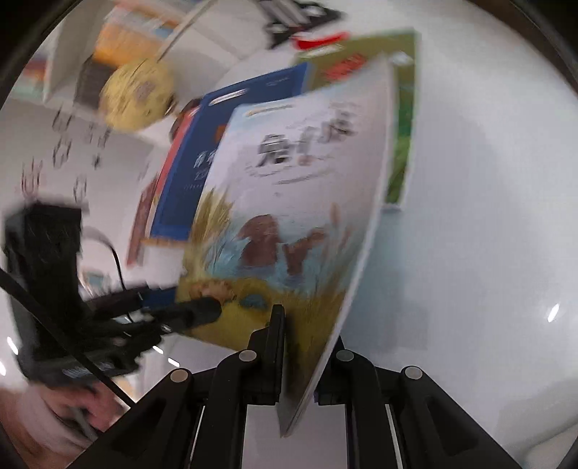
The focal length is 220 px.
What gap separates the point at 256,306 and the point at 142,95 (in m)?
0.49

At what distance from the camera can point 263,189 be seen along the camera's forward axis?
169 millimetres

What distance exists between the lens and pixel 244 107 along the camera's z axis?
207mm

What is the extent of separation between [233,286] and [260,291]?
21mm

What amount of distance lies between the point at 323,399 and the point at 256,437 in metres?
0.13

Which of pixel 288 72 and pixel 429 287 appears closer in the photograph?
pixel 429 287

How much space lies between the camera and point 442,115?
10.3 centimetres

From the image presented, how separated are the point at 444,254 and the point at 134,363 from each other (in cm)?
17.1

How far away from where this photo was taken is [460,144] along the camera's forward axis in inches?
3.74

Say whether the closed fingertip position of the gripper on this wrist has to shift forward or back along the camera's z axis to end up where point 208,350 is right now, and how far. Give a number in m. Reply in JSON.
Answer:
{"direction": "forward", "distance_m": 0.061}

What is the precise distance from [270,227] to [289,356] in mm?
90

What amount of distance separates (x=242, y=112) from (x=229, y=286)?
189 mm

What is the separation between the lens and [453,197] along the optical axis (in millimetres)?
96

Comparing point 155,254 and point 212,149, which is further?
point 155,254

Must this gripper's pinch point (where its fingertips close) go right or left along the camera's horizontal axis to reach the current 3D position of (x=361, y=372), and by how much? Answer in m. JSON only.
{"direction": "right", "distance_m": 0.023}

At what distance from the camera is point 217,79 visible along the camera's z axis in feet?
1.39

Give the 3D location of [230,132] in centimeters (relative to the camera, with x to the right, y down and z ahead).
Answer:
(-6.6, -13.3, 20.7)

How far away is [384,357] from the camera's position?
0.10m

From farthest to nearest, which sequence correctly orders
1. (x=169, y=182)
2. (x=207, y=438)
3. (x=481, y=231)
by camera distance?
(x=169, y=182), (x=481, y=231), (x=207, y=438)

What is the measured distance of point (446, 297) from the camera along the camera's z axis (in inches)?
3.55

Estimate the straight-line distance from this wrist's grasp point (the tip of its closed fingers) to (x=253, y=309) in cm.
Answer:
2.7

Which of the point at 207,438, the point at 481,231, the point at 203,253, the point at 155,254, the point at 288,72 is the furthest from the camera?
the point at 155,254

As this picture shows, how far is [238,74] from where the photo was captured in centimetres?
34.2

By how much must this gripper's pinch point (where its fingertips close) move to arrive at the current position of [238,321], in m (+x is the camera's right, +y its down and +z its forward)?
(-0.035, 0.006, 0.007)

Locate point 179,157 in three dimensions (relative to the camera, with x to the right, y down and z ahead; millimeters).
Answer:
(-141, -124, 237)

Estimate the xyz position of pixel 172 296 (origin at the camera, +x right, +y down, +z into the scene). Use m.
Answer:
(-0.098, 0.033, 0.163)
